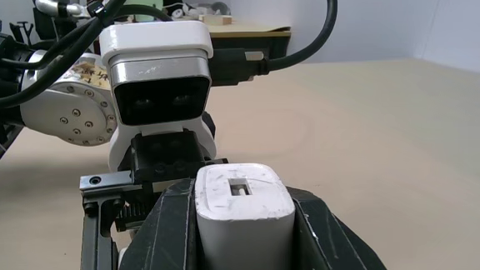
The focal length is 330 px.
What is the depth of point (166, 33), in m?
0.13
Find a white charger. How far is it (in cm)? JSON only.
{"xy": [245, 207], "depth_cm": 7.1}
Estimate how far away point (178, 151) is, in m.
0.17
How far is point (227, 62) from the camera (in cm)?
15.6
